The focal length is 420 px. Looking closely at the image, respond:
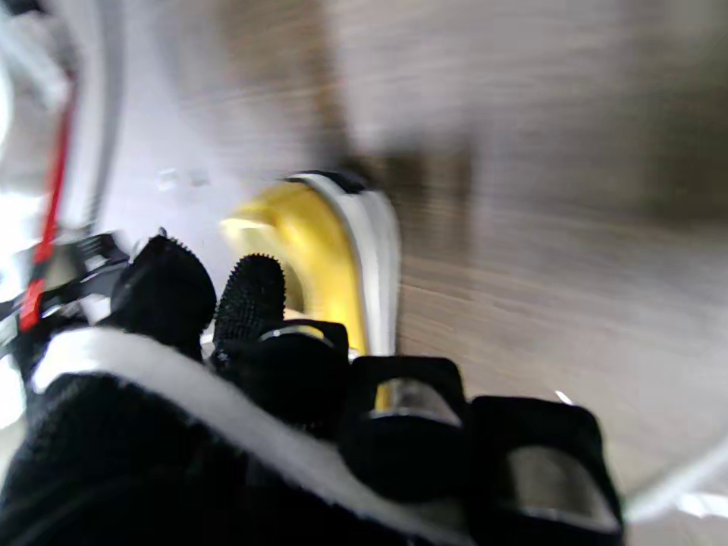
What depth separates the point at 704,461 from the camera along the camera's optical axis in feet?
0.485

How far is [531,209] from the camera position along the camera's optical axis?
151 mm

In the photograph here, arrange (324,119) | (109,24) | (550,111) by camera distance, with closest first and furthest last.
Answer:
(550,111) < (324,119) < (109,24)

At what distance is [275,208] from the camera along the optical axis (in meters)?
0.163

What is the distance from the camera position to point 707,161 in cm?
11.7

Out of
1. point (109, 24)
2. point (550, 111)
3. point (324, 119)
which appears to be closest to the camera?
point (550, 111)

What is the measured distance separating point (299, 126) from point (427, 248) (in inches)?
3.43

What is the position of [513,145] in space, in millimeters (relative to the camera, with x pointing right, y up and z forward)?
(48, 41, 145)

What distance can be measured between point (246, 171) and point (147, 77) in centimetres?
11.5

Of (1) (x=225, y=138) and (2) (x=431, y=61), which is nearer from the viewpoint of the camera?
(2) (x=431, y=61)

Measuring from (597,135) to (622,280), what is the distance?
0.151 ft

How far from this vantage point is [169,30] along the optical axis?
0.240 m

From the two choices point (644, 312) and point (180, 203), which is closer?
point (644, 312)

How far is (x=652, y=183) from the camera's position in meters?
0.126

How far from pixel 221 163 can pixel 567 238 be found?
20.7cm

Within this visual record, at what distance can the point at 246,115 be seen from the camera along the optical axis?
22.8 centimetres

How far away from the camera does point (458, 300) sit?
18.8cm

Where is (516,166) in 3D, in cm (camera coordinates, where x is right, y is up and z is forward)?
(5.0, 3.5, 14.8)

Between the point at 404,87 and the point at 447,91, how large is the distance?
0.018 metres

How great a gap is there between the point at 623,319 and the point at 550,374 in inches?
1.50

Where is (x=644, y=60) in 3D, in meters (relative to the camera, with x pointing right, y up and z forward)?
(0.069, 0.053, 0.116)

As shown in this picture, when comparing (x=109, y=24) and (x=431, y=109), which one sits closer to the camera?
(x=431, y=109)

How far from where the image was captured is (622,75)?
0.394 feet
